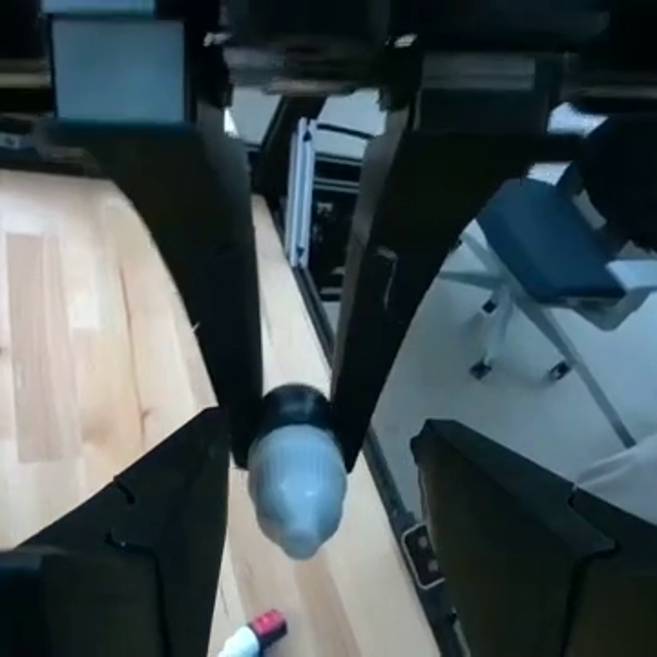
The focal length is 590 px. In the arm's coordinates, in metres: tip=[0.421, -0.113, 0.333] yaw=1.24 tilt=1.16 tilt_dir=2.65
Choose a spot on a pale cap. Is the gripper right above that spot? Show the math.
Pale cap: pixel (296, 484)
Where the gripper would land: (331, 436)
Offset right in the image ≈ -0.008 m
Offset up in the image ≈ -0.013 m
Image right, in the arm's axes = (cos(yaw), sin(yaw)) = (cos(1.24), sin(1.24)) = (0.325, 0.946)
Image up, in the arm's axes = (-sin(yaw), cos(yaw)) = (-0.946, 0.325)
Move = offset right × image right + offset up × image up = -0.008 × (0.325, 0.946) + (-0.013) × (-0.946, 0.325) = (0.010, -0.012) m
Goal = tip + move = (0.421, -0.113) + (0.010, -0.012) = (0.431, -0.125) m
Distance to move = √(0.010² + (-0.012)²) = 0.016 m
Lined up (within 0.02 m)? 0.016 < 0.02, so yes
